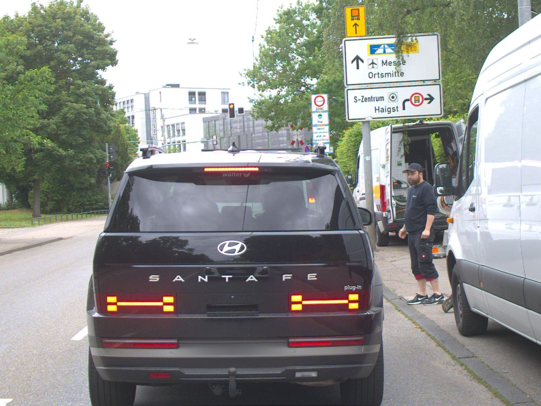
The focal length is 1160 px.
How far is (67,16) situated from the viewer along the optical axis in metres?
60.7

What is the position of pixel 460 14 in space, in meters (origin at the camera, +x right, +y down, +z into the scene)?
(3.77, -3.73, 23.01)

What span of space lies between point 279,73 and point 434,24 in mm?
37415

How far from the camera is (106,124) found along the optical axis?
6088 cm

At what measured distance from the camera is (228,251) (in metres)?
6.54

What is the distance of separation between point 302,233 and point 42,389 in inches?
115

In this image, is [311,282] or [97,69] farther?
[97,69]

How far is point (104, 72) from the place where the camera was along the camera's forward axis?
6183 cm

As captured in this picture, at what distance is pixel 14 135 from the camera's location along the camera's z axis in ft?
123

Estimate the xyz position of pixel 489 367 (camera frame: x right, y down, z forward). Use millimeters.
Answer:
(1762, 1311, 9313)

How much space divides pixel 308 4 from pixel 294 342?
5840 cm

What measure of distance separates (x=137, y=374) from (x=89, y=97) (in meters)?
53.9

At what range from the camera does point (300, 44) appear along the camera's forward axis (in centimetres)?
6406

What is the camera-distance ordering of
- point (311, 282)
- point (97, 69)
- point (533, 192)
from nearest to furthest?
point (311, 282), point (533, 192), point (97, 69)

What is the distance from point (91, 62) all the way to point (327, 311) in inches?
2265

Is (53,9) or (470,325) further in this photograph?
(53,9)

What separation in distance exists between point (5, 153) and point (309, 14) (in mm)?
30378

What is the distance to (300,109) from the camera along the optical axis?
206 ft

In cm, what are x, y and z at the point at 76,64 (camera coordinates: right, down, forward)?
(-1001, -708, 5980)

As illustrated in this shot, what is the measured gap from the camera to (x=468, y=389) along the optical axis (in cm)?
849

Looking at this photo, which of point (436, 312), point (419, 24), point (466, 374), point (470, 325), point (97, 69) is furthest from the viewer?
point (97, 69)

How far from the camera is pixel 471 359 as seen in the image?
386 inches
